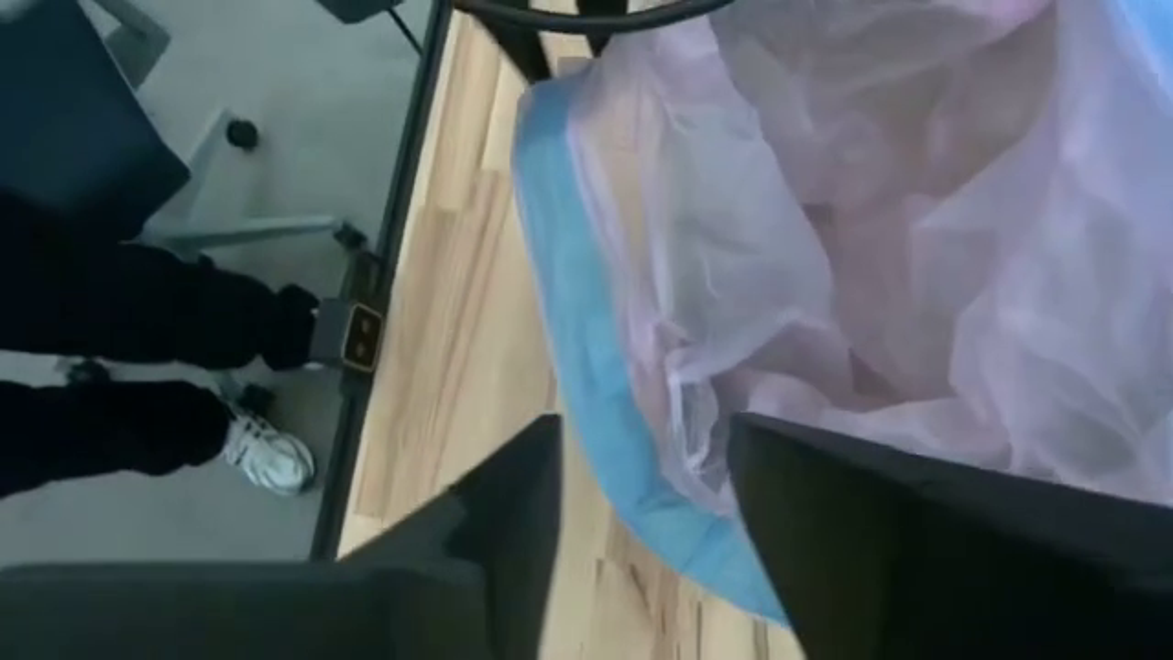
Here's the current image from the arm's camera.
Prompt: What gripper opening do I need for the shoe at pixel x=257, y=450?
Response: 11.0 cm or so.

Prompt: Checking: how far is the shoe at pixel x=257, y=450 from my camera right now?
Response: I'd estimate 113.1 cm.

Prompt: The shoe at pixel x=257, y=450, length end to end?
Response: Approximately 17.6 cm.

